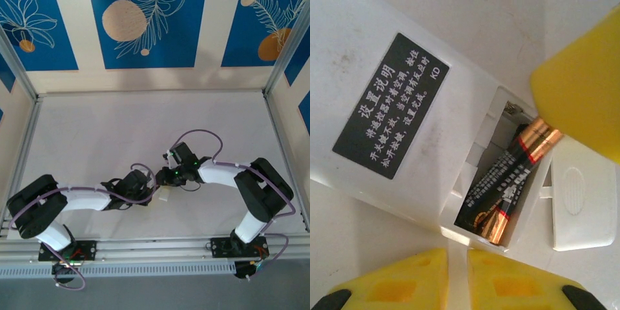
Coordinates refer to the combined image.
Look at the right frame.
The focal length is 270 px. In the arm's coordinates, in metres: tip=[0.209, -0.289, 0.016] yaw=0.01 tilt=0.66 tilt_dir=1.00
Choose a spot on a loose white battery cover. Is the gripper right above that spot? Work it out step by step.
Loose white battery cover: at (581, 196)
Going straight down, the gripper lands at: (455, 259)
Gap right in the picture ≈ 0.054 m
Gap up in the picture ≈ 0.021 m
Picture right, in the arm's axes = (cos(yaw), sin(yaw)) = (cos(0.01), sin(0.01)) = (1.000, 0.010)
Picture up, in the arm's axes = (-sin(yaw), cos(yaw)) = (-0.010, 1.000)
Move = gap right * picture right + gap up * picture up = 0.054 * (1.000, 0.010) + 0.021 * (-0.010, 1.000) = (0.054, 0.022) m
Goal = tip + move = (0.209, -0.289) + (0.054, 0.022) = (0.263, -0.267) m
Length of the move = sqrt(0.054^2 + 0.022^2) = 0.058 m
Lined up (within 0.02 m)? 0.058 >= 0.02, so no
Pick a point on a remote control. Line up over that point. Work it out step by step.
Remote control: at (337, 75)
Going straight down, the gripper lands at: (455, 259)
Gap right in the picture ≈ -0.039 m
Gap up in the picture ≈ 0.054 m
Picture right, in the arm's axes = (cos(yaw), sin(yaw)) = (cos(0.01), sin(0.01)) = (1.000, 0.010)
Picture up, in the arm's axes = (-sin(yaw), cos(yaw)) = (-0.010, 1.000)
Move = gap right * picture right + gap up * picture up = -0.039 * (1.000, 0.010) + 0.054 * (-0.010, 1.000) = (-0.040, 0.054) m
Goal = tip + move = (0.209, -0.289) + (-0.040, 0.054) = (0.169, -0.235) m
Length of the move = sqrt((-0.040)^2 + 0.054^2) = 0.067 m
Already lined up (within 0.02 m)? 0.067 >= 0.02, so no
